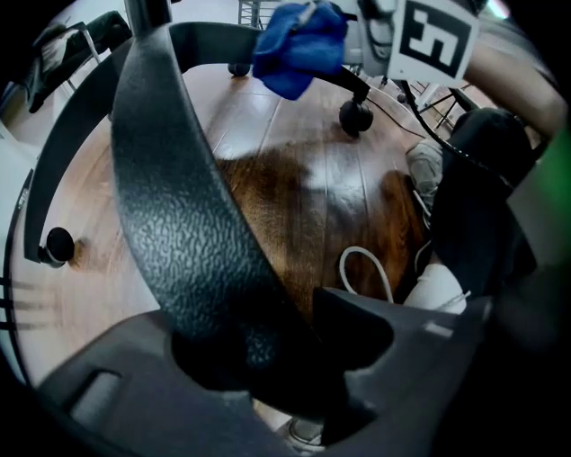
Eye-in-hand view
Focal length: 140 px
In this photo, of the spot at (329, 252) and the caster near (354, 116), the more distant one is the caster near (354, 116).
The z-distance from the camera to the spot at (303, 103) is 24.2 cm.
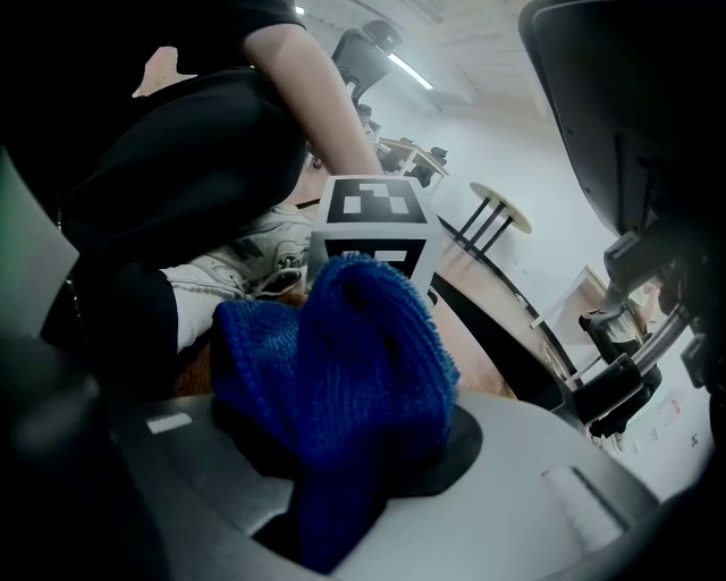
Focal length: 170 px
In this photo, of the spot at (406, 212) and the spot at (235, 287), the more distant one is the spot at (235, 287).
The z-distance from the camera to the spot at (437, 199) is 261.1 cm.
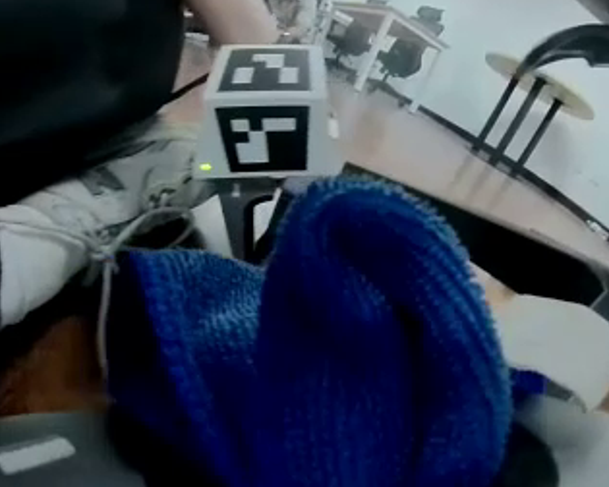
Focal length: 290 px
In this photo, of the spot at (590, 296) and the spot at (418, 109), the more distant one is the spot at (418, 109).
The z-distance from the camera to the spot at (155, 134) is 23.7 cm.
